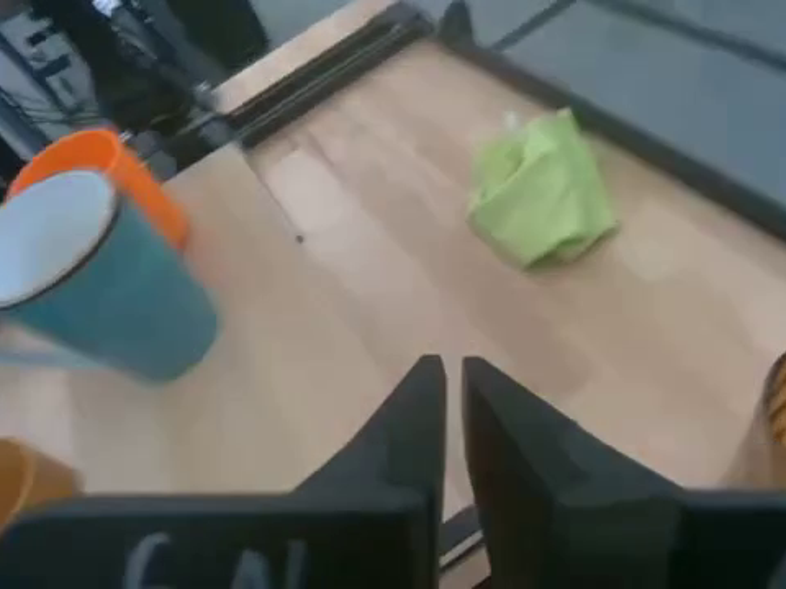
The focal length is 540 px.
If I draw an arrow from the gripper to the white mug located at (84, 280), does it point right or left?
Left.
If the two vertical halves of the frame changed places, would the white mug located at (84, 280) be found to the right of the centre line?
Yes.
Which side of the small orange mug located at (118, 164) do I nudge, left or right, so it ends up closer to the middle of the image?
Left.
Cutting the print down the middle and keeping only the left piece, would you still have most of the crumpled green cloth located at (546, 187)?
No.
